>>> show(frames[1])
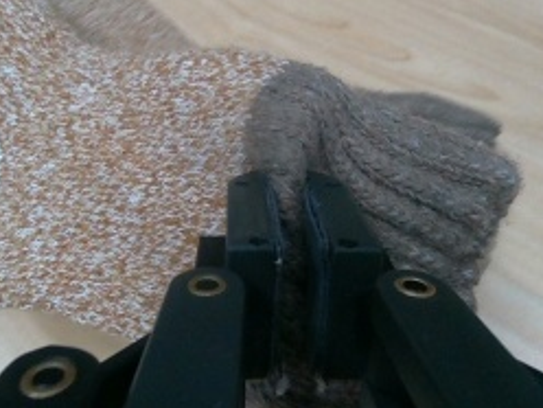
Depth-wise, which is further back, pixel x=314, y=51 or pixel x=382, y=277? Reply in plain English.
Comparing how far pixel x=314, y=51 and pixel x=382, y=277 are from the camera, the farther is pixel x=314, y=51.
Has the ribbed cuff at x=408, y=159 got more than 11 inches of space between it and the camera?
nope
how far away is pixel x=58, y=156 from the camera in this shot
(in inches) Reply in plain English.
In camera coordinates, pixel x=58, y=156 has a depth of 5.7 inches.
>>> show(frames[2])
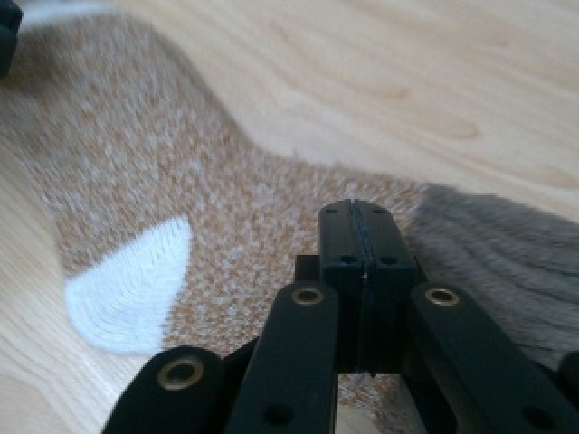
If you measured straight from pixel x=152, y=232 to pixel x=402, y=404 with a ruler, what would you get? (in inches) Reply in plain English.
In the real scene, pixel x=152, y=232 and pixel x=402, y=404 are separated by 5.1 inches, point to point.
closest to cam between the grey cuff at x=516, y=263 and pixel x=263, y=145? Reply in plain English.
Of the two, the grey cuff at x=516, y=263 and pixel x=263, y=145, the one nearest the camera is the grey cuff at x=516, y=263.
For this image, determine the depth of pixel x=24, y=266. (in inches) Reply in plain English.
The depth at pixel x=24, y=266 is 7.5 inches.
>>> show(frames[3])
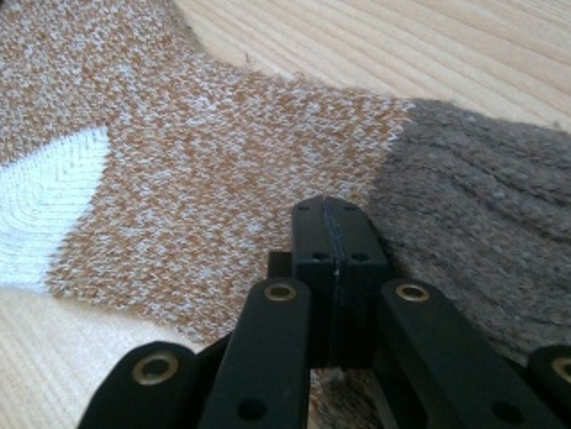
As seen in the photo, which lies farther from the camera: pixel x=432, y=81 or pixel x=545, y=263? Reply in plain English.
Between pixel x=432, y=81 and pixel x=545, y=263, the one lying at greater depth is pixel x=432, y=81.
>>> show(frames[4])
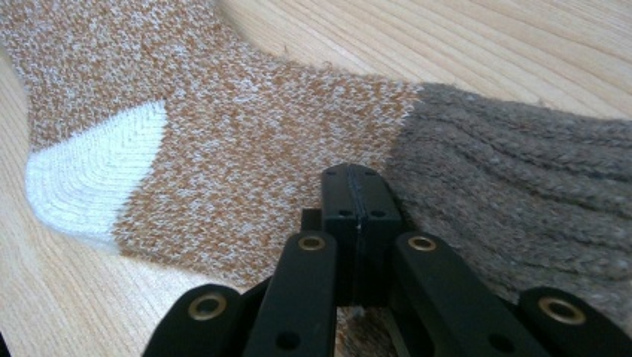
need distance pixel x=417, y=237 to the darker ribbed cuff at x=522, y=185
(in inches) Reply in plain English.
In the real scene, pixel x=417, y=237 and the darker ribbed cuff at x=522, y=185 are separated by 1.8 inches, point to point.
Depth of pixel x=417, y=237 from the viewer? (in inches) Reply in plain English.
Along the camera's viewing axis, pixel x=417, y=237 is 2.9 inches out.
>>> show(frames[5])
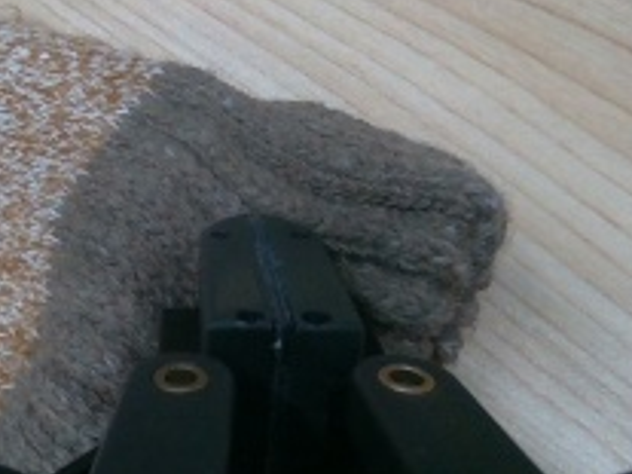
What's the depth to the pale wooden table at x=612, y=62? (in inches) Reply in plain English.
The z-distance from the camera to the pale wooden table at x=612, y=62 is 6.5 inches.
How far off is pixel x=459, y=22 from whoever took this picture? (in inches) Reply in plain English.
The z-distance from the camera to pixel x=459, y=22 is 6.6 inches.
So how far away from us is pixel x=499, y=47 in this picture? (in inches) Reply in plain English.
The image puts pixel x=499, y=47 at a depth of 6.5 inches.
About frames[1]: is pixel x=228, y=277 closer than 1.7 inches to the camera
nope
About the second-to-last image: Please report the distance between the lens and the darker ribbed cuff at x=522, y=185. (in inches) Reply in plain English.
From where the picture was taken, the darker ribbed cuff at x=522, y=185 is about 3.8 inches away.
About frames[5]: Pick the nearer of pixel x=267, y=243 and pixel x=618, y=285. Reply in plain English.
Of pixel x=618, y=285 and pixel x=267, y=243, the one nearer the lens is pixel x=267, y=243.
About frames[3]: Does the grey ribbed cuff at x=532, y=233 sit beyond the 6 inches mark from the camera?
nope
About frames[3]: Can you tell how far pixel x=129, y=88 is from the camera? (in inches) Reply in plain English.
From where the picture was taken, pixel x=129, y=88 is about 5.8 inches away.
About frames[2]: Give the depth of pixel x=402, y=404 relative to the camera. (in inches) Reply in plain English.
Pixel x=402, y=404 has a depth from the camera of 5.6 inches.
